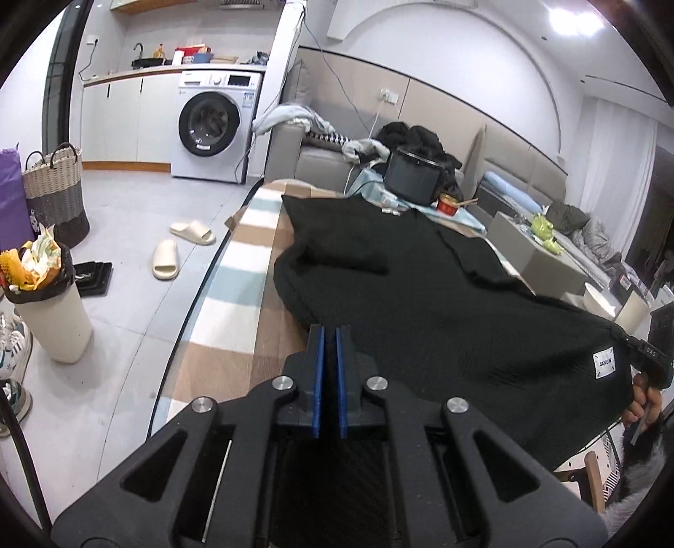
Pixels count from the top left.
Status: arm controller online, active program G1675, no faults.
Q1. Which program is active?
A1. The active program is G1675.

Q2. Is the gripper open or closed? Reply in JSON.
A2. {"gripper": "closed"}

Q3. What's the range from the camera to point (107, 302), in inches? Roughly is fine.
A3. I'd estimate 30 in.

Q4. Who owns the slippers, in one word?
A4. Unknown

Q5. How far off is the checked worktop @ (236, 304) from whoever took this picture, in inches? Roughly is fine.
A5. Estimated at 12 in.

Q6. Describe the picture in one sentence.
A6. A wide-angle view over a robot gripper shows a dark garment spread on a checked surface in a living space, with a sofa, a kitchen area and scattered household items around it.

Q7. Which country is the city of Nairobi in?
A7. Kenya

